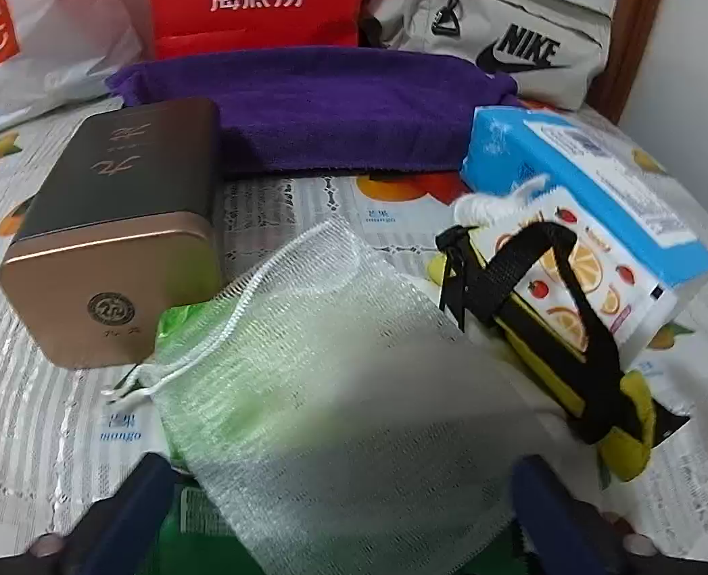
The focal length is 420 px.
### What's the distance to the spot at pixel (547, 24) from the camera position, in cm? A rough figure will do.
Around 41 cm.

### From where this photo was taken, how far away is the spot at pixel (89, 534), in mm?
About 61 mm from the camera.

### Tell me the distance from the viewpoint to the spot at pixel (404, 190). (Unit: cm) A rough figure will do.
It's roughly 26 cm from the lens.

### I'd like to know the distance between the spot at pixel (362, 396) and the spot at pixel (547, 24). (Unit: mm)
About 536 mm.

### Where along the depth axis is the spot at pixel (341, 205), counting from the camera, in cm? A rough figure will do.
The depth is 24 cm.

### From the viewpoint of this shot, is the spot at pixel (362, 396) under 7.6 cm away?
No

